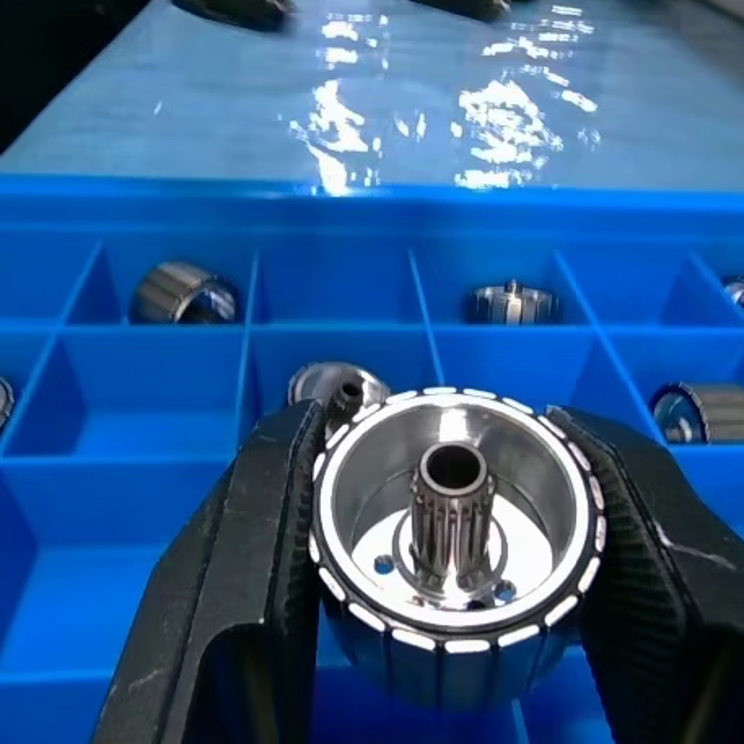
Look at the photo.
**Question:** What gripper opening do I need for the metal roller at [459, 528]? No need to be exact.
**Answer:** approximately 32 mm

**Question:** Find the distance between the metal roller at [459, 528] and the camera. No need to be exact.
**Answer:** approximately 72 mm

